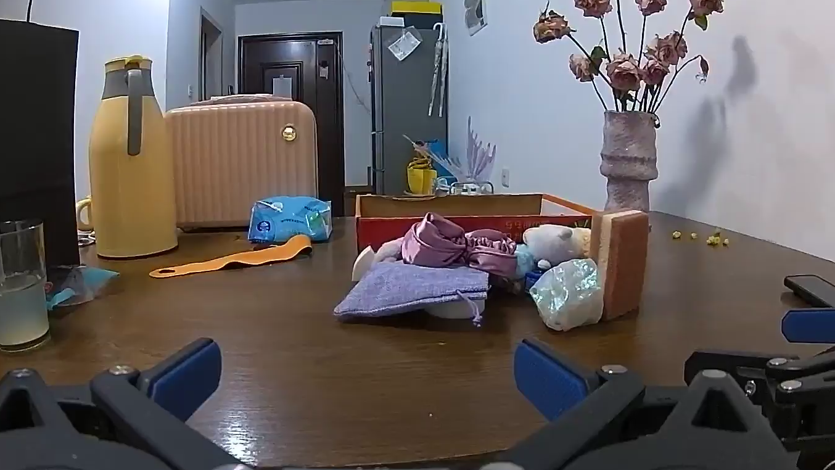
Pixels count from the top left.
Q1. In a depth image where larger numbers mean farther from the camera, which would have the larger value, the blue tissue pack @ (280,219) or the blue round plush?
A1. the blue tissue pack

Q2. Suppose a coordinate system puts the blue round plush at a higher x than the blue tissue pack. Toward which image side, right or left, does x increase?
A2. right

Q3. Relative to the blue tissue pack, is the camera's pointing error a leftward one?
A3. no

